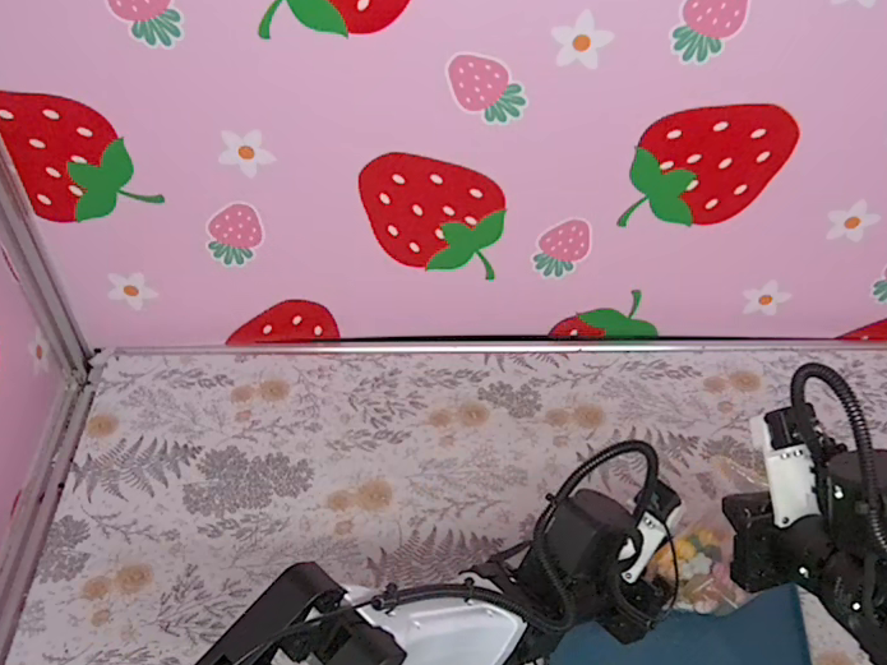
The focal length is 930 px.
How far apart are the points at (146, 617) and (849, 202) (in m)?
0.939
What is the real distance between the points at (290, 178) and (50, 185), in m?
0.273
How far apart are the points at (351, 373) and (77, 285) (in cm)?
36.3
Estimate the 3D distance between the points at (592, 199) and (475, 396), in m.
0.283
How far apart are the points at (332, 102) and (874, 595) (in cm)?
74.2
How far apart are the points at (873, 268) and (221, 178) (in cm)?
81.9
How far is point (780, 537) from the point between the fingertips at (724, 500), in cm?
11.0
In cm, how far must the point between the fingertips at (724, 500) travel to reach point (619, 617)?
14.5
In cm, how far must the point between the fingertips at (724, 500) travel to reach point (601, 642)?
17.6
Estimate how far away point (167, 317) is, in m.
1.248
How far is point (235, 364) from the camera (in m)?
1.239
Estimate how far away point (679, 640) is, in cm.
96.6
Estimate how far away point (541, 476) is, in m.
1.115
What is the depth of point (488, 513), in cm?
108.4
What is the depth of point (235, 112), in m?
1.025
